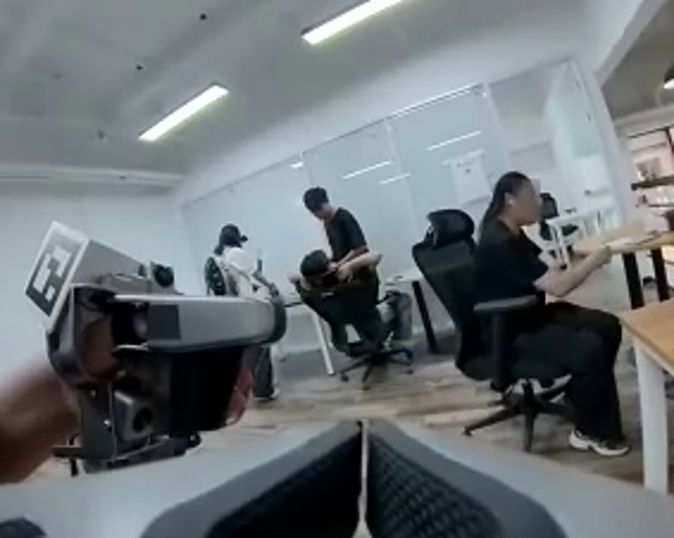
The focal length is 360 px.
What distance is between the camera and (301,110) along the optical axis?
4.535 metres

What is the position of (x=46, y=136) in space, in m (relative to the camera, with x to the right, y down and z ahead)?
(-3.950, -1.715, 3.988)

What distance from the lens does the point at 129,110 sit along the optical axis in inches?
178.27

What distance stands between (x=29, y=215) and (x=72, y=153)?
102.2 centimetres

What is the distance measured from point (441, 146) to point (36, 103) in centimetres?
517.1

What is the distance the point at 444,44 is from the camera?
12.027 feet

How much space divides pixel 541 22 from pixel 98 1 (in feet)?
15.530

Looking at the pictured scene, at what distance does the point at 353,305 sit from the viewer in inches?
116.98

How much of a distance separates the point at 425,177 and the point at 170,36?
11.445 feet

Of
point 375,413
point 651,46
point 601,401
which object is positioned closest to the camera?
point 601,401

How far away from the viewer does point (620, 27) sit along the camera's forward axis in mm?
2181

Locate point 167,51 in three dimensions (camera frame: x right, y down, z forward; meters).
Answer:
(-2.153, -2.686, 3.864)

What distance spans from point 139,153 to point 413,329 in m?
4.752

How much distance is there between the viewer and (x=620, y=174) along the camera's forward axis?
3.075m

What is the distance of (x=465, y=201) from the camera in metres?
3.899

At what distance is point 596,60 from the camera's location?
2934 mm

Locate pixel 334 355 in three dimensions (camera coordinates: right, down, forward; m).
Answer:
(-0.032, 1.025, 4.202)

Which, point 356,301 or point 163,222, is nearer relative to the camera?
point 356,301

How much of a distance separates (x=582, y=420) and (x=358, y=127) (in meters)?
3.888

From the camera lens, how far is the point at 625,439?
1334 mm

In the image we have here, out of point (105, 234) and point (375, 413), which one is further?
point (105, 234)

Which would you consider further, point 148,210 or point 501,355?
point 148,210

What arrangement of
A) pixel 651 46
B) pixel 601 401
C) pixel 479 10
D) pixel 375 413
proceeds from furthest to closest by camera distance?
pixel 651 46 > pixel 479 10 > pixel 375 413 > pixel 601 401
